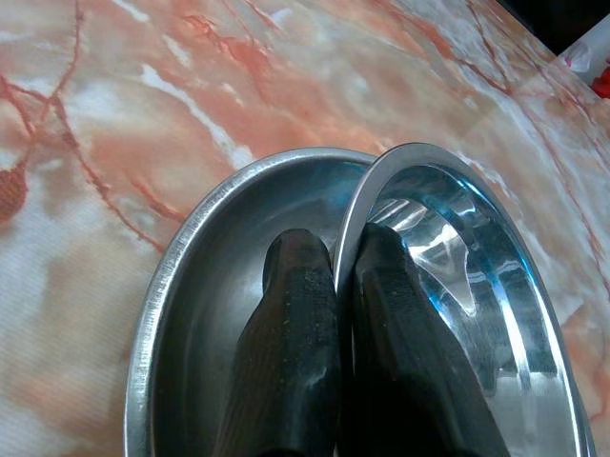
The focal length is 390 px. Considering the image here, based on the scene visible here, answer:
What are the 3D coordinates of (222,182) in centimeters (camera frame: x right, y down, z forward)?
(-3.4, -2.0, 15.2)

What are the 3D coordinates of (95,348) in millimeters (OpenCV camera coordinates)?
(-61, 34, 111)

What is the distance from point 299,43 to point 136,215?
177 millimetres

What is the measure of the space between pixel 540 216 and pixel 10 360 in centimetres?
34.1

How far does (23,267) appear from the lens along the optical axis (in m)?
0.113

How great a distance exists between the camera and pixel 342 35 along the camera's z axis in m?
0.294

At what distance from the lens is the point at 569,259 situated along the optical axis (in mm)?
298

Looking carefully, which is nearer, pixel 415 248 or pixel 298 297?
pixel 298 297

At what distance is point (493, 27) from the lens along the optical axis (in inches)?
21.78

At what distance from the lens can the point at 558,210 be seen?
1.092 ft

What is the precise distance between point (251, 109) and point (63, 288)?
0.406 feet

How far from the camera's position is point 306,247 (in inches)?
3.20

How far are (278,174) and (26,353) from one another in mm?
104

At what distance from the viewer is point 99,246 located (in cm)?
12.7

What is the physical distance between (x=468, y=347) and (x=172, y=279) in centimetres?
13.3

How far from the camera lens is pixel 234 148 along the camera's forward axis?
0.179 meters

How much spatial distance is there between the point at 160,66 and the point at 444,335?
181 mm

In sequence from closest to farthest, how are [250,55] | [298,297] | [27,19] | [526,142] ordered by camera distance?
[298,297], [27,19], [250,55], [526,142]

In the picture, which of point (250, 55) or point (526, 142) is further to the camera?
point (526, 142)

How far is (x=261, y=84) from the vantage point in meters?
0.214

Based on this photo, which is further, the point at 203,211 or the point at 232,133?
the point at 232,133

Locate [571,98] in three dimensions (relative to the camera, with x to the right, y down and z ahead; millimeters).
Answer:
(395, -201, 572)

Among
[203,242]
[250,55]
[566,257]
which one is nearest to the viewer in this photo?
[203,242]
